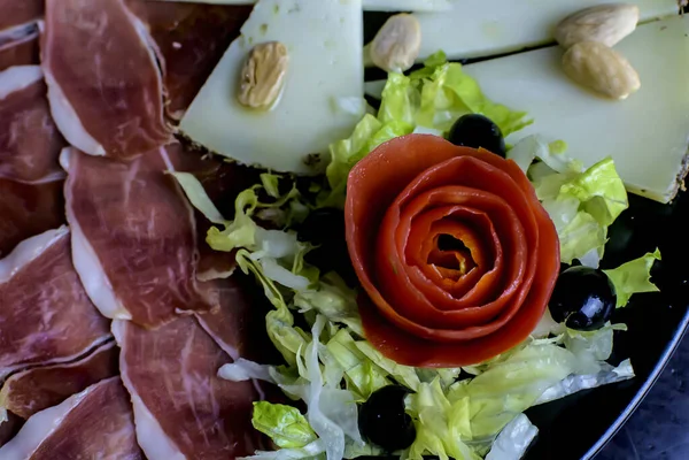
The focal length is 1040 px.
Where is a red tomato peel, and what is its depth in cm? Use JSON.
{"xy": [447, 280], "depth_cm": 27.8}
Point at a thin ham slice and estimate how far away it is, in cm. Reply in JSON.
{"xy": [132, 237], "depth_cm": 30.9}
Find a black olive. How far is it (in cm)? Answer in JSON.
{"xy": [582, 298], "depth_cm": 29.0}
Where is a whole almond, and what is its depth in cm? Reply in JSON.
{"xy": [601, 69], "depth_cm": 31.4}
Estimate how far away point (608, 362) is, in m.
0.31
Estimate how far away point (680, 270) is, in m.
0.31
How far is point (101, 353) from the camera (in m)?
0.31
